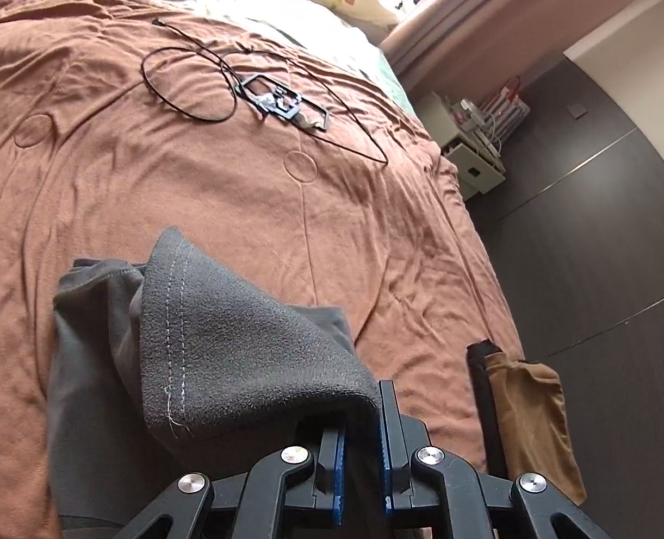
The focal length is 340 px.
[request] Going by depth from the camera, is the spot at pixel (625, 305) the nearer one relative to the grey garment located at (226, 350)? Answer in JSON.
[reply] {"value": false}
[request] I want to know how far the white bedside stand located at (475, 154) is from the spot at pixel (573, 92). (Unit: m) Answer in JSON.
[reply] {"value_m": 0.741}
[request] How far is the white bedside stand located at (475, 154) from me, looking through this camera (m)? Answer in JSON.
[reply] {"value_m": 1.353}
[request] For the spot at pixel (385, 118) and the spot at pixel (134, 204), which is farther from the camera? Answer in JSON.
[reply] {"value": "spot at pixel (385, 118)"}
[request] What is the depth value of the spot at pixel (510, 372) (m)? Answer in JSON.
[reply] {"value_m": 0.450}
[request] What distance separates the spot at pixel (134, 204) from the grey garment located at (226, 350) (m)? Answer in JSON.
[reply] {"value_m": 0.284}
